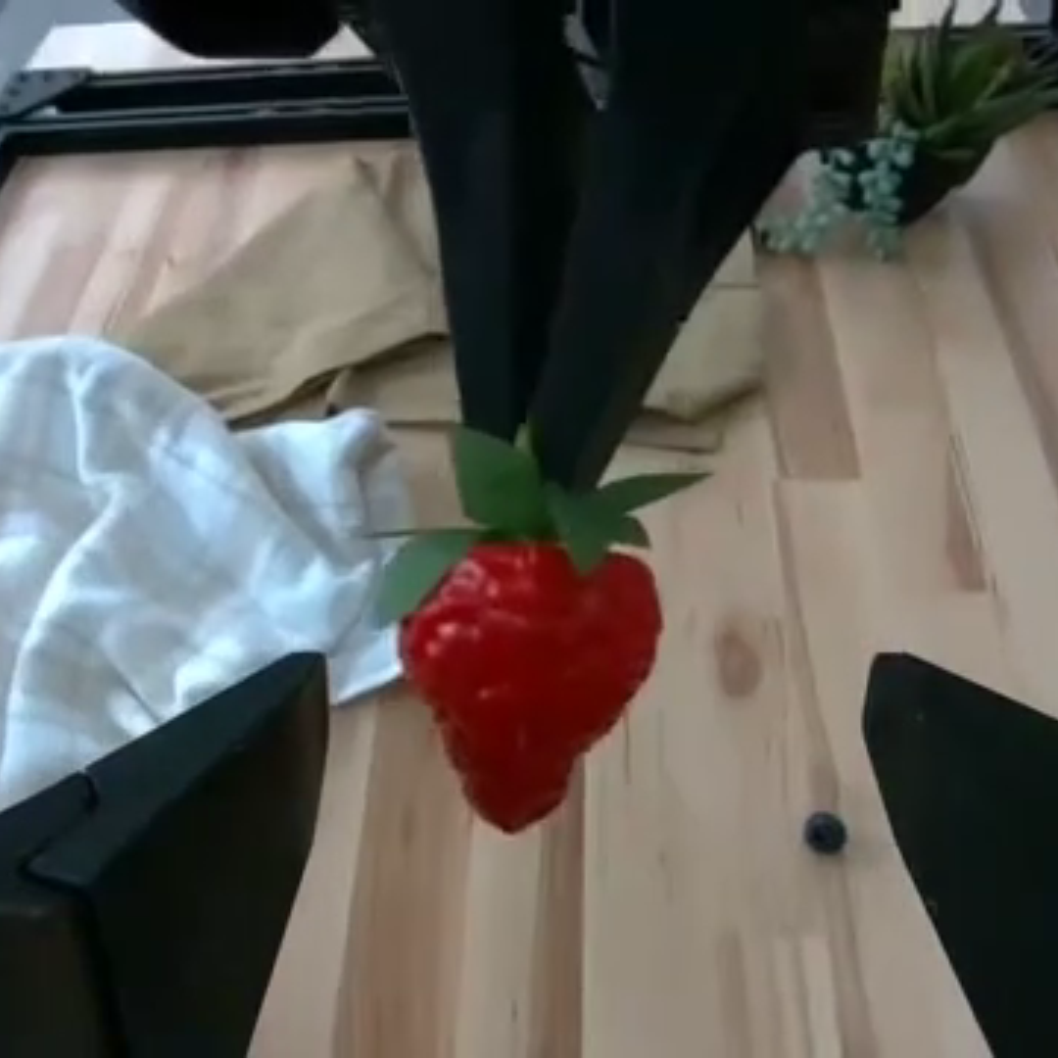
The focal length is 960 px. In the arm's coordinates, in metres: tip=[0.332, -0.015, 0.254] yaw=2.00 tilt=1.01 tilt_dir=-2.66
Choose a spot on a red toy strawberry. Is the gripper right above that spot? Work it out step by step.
Red toy strawberry: at (533, 674)
Where the gripper would land: below the picture
Gap right in the picture ≈ -0.010 m
Gap up in the picture ≈ 0.007 m
Picture right, in the arm's axes = (cos(yaw), sin(yaw)) = (cos(2.00), sin(2.00)) = (-0.416, 0.909)
Picture up, in the arm's axes = (-sin(yaw), cos(yaw)) = (-0.909, -0.416)
Move = gap right · picture right + gap up · picture up = -0.010 · (-0.416, 0.909) + 0.007 · (-0.909, -0.416) = (-0.002, -0.012) m
Target = tip + move = (0.332, -0.015) + (-0.002, -0.012) = (0.330, -0.027) m
Distance to move = √((-0.002)² + (-0.012)²) = 0.012 m
Lined up (within 0.02 m)? 0.012 < 0.02, so yes
